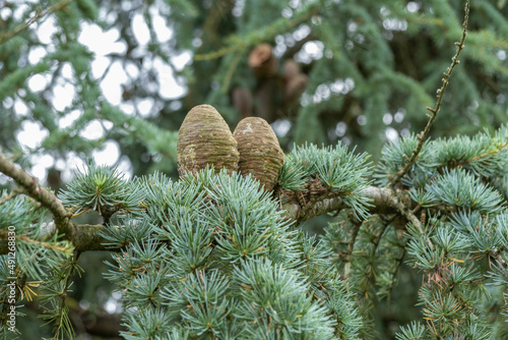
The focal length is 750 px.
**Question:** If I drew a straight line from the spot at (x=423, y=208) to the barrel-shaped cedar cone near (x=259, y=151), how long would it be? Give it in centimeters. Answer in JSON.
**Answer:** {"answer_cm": 19.9}

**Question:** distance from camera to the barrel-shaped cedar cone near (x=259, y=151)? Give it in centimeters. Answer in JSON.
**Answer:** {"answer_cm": 70.5}

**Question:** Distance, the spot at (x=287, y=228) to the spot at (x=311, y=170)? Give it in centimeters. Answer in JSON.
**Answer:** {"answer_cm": 10.9}

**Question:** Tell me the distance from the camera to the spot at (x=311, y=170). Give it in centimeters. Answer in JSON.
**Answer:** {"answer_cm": 73.4}

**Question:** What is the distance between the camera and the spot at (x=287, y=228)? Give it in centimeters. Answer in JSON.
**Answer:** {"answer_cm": 64.1}

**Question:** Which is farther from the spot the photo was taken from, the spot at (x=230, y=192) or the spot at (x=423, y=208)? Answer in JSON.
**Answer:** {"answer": "spot at (x=423, y=208)"}

